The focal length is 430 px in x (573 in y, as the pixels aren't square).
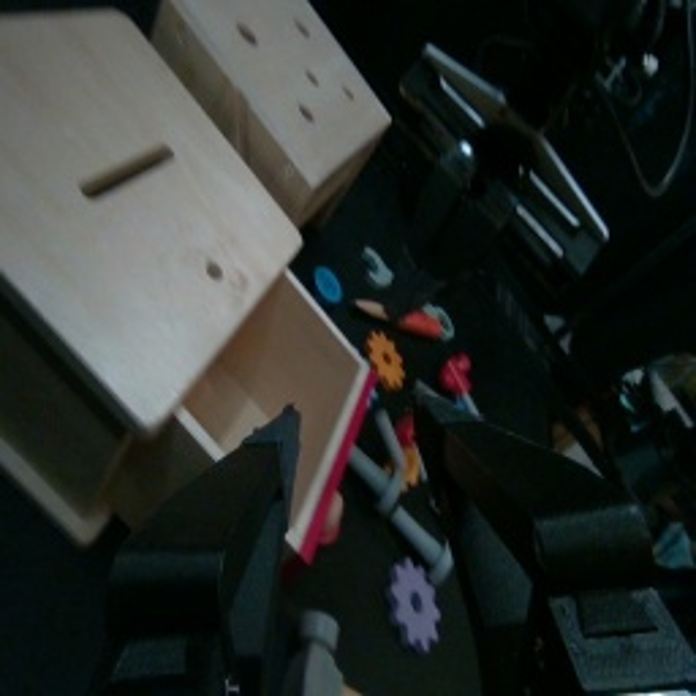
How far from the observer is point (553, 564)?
71 mm

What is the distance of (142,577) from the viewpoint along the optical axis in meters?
0.070

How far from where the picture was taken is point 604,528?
72mm

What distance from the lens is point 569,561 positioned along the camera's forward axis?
0.071m

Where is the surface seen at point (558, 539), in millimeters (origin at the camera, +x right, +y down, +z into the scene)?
(35, 24, 72)

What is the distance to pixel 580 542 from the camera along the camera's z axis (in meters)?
0.071

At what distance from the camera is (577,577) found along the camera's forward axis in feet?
0.233

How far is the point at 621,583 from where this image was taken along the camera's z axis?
72 millimetres

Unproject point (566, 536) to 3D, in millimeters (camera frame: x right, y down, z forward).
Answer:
(37, 24, 72)

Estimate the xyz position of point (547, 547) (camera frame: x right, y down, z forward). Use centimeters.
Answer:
(3.3, 2.5, 7.1)

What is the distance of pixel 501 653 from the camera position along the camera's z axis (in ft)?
0.323

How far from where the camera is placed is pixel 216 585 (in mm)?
69
